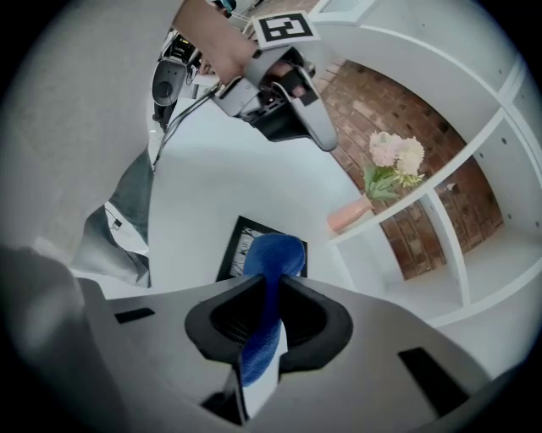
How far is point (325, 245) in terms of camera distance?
0.306m

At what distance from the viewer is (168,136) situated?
9.59 inches

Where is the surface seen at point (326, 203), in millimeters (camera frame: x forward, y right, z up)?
(423, 189, 38)

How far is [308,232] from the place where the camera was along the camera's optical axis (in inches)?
11.71

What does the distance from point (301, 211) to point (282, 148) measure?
12.08 inches

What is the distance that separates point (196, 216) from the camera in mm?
190

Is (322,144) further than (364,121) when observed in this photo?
No

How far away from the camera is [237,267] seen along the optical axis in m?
0.175

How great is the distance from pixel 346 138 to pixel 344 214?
0.431m

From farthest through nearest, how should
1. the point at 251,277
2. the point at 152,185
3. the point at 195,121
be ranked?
the point at 195,121
the point at 152,185
the point at 251,277

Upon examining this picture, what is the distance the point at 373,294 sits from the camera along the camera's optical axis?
0.956 ft

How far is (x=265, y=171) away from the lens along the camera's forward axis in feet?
1.128

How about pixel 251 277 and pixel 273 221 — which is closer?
pixel 251 277

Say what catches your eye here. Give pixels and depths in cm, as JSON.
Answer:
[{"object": "cloth", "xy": [268, 291], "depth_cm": 10.0}]

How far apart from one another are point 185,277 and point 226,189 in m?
0.172

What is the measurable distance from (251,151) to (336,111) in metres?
0.538

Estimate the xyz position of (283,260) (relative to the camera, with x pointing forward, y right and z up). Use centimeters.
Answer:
(11.1, 1.0, -4.2)

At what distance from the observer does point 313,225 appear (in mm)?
323
